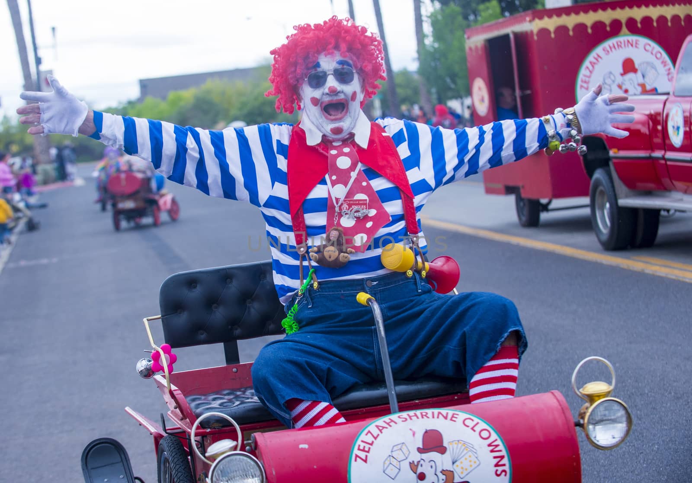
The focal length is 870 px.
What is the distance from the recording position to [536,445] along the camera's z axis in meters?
2.54

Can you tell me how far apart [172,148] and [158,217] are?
51.0ft

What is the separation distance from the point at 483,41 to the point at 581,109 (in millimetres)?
8821

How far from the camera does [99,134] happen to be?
3223 mm

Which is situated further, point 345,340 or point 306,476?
point 345,340

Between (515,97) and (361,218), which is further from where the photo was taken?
(515,97)

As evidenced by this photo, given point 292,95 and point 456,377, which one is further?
point 292,95

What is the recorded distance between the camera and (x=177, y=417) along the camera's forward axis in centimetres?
343

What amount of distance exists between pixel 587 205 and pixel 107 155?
13177mm

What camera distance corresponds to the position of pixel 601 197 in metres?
9.34

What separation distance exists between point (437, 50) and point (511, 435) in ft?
101

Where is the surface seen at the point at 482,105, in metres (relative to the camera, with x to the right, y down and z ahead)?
(1.94, -1.93, 12.34)

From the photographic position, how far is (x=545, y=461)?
2.54m

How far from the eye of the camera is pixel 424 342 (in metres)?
3.13

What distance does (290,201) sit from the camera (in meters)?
3.32

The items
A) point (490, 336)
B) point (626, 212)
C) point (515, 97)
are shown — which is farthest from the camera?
point (515, 97)

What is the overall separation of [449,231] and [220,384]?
8673mm

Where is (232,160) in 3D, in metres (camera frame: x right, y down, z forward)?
(-0.44, -0.32, 3.41)

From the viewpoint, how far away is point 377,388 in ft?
10.1

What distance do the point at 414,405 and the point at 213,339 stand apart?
1152 mm

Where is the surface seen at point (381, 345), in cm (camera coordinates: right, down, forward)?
(12, 34, 286)

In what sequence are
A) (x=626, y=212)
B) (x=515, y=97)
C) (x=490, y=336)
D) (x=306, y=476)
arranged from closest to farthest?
(x=306, y=476), (x=490, y=336), (x=626, y=212), (x=515, y=97)

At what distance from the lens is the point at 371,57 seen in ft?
11.8
